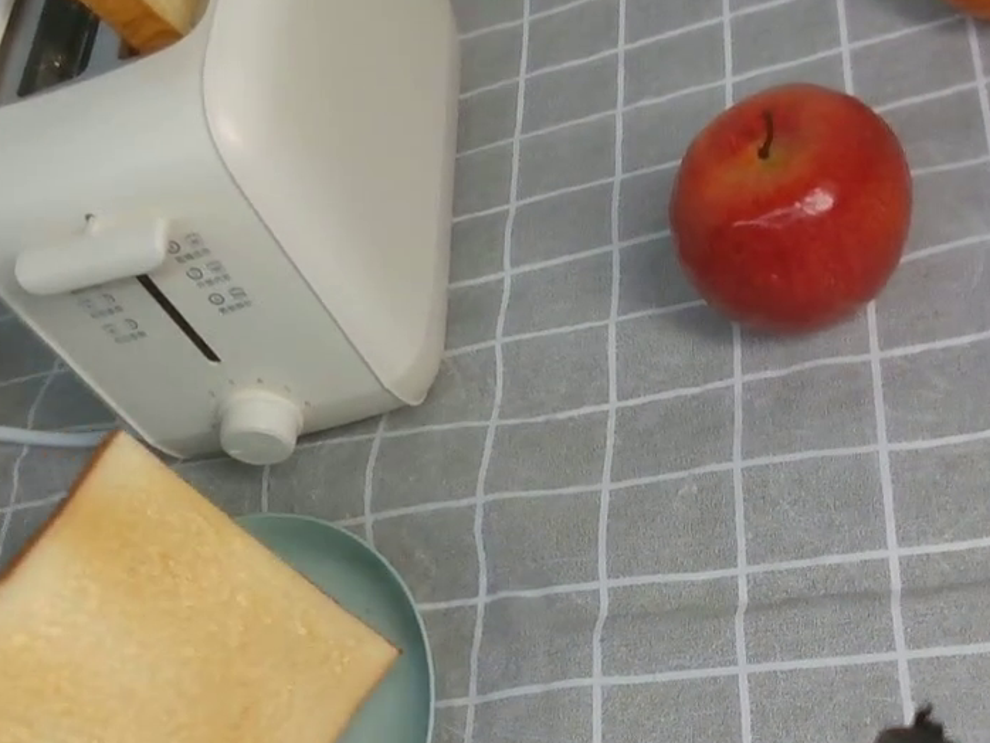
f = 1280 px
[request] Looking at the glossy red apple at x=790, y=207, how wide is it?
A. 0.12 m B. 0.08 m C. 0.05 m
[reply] B. 0.08 m
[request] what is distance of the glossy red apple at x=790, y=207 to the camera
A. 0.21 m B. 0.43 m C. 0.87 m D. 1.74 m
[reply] B. 0.43 m
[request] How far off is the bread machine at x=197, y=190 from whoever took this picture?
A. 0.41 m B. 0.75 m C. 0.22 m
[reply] A. 0.41 m
